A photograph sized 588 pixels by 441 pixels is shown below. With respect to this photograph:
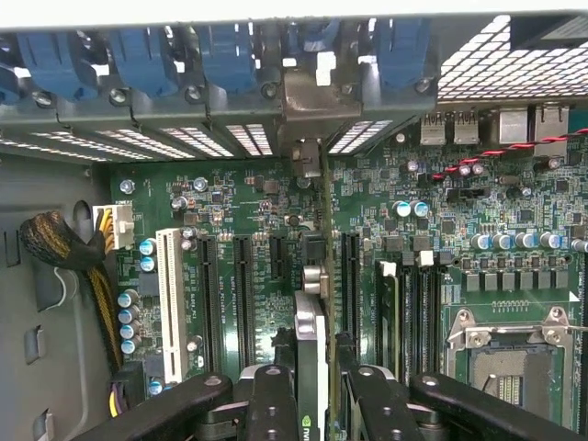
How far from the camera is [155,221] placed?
0.679 ft

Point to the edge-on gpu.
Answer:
[311, 343]

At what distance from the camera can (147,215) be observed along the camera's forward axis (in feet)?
0.677

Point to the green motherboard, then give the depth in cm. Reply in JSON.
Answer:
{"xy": [234, 207], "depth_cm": 20.7}

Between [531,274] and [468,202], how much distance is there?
55mm

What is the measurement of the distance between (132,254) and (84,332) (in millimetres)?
47

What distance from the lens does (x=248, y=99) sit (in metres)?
0.098

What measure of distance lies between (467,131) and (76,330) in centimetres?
22.7

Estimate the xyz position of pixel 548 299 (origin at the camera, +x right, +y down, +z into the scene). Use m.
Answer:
(0.152, 0.045, 0.213)

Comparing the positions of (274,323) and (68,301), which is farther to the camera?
(274,323)

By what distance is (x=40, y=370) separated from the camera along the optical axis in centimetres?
15.6

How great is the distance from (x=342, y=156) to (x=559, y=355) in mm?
177

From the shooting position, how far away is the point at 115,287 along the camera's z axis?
0.205 meters

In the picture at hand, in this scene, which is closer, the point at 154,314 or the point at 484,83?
the point at 484,83

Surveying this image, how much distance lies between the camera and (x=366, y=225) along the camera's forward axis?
0.684 feet

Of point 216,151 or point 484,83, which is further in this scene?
point 216,151

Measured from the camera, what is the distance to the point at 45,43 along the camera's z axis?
8.0cm

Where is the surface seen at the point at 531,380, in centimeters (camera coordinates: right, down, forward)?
(14.3, 9.4, 21.5)

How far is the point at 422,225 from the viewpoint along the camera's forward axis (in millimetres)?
209
